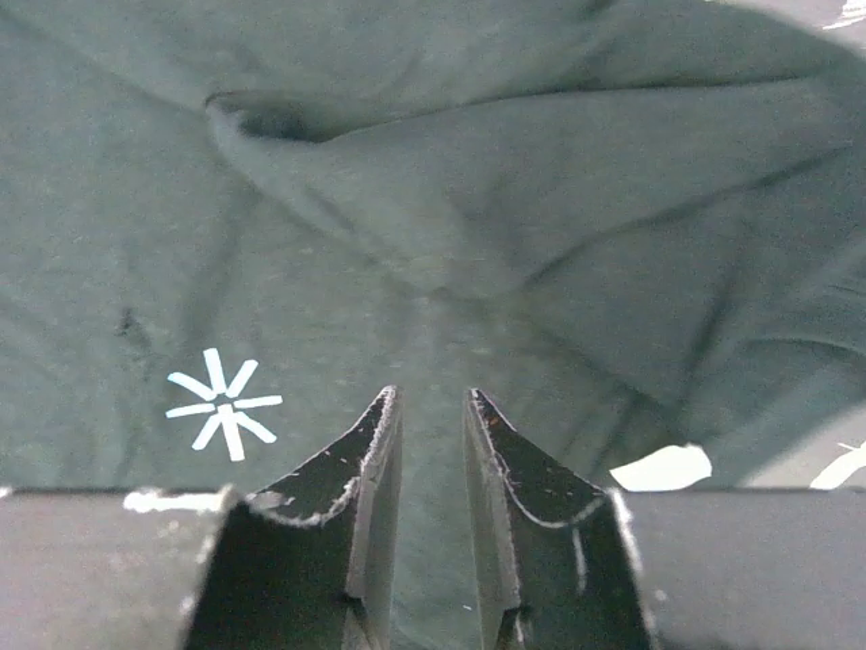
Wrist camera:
Prompt: Is 0.043m more than the distance from the fingertips to the cloth located at x=582, y=209?
A: No
B: Yes
Response: A

